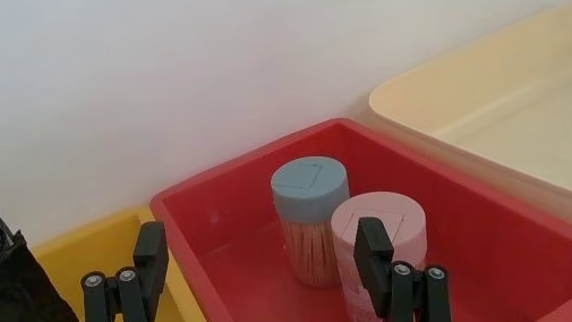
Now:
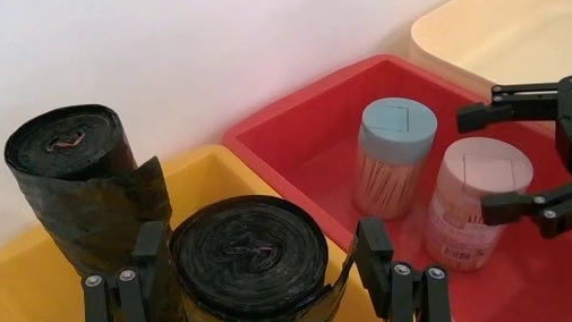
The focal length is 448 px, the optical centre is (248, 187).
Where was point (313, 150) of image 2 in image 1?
[265, 216]
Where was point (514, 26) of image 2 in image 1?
[526, 86]
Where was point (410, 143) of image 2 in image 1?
[311, 199]
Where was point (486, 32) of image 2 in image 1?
[485, 93]
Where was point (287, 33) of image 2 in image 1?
[216, 102]
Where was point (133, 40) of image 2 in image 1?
[42, 112]
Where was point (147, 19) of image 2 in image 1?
[55, 94]
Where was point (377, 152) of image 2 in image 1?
[284, 211]
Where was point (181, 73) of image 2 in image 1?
[99, 140]
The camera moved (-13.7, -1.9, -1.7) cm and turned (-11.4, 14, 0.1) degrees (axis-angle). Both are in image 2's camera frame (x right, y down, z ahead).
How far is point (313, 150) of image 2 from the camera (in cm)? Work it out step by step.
In image 1: (265, 216)
Lens distortion: small
With the camera's turn undone = (265, 216) rotated by (11.4, -14, -0.1) degrees = (154, 126)
Parallax in x = 154 − 313 = -159 px
Pixels from centre = 154 − 248 = -94 px
Depth = (focal length × move right − pixels from centre × move ahead) / parallax = (448 × (-13.7) − (-94) × (-1.7)) / (-159) = (-6137.6 − 159.8) / (-159) = -6297.4 / (-159) = 39.6 cm
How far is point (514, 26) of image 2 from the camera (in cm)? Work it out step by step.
In image 1: (526, 86)
Lens distortion: small
With the camera's turn undone = (526, 86) rotated by (11.4, -14, -0.1) degrees = (404, 3)
Parallax in x = 404 − 514 = -110 px
Pixels from centre = 404 − 248 = 156 px
Depth = (focal length × move right − pixels from centre × move ahead) / parallax = (448 × (-13.7) − 156 × (-1.7)) / (-110) = (-6137.6 − (-265.2)) / (-110) = -5872.4 / (-110) = 53.4 cm
